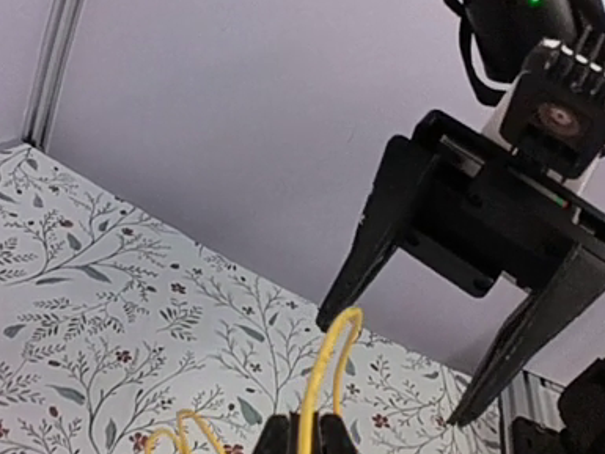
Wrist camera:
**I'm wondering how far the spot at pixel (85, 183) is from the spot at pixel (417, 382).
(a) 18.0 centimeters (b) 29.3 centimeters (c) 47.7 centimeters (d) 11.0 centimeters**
(c) 47.7 centimeters

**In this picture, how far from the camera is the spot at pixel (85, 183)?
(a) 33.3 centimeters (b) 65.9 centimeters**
(b) 65.9 centimeters

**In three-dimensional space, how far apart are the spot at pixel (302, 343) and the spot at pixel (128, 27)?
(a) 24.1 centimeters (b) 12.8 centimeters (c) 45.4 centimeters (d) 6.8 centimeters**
(c) 45.4 centimeters

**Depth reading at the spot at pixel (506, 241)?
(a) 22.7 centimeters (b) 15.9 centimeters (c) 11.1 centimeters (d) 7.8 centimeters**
(a) 22.7 centimeters

